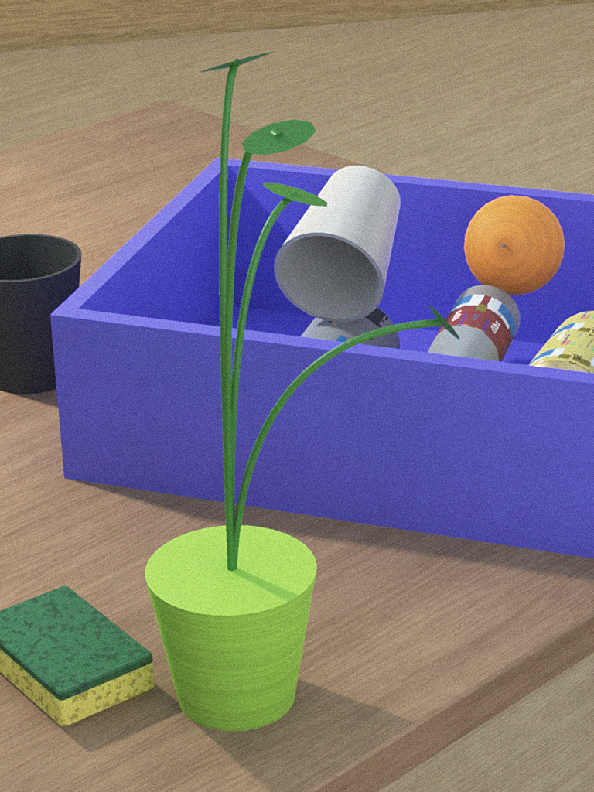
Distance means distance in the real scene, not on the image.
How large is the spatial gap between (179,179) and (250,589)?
2.757 ft

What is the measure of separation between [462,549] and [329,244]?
281 millimetres

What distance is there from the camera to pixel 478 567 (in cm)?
127.5

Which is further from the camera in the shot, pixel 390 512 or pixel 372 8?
pixel 372 8

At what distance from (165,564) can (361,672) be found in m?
0.136

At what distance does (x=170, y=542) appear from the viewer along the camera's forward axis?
1.147 metres

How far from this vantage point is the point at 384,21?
4710 mm

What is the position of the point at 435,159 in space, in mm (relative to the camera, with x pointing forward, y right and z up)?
(3903, 261, 444)

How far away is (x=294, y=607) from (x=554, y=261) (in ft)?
1.356

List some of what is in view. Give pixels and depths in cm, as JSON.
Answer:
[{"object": "cup", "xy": [334, 264], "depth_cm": 146.5}]

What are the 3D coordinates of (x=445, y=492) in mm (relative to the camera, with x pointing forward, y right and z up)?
(1295, 92, -60)

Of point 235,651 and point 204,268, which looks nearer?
point 235,651

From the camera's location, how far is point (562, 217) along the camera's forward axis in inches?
59.06

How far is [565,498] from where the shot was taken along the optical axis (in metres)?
1.269

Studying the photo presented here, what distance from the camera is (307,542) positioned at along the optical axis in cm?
130.6

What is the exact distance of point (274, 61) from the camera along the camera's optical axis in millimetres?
4464

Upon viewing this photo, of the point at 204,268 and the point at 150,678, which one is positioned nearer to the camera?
the point at 150,678

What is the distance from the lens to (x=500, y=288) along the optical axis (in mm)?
1419
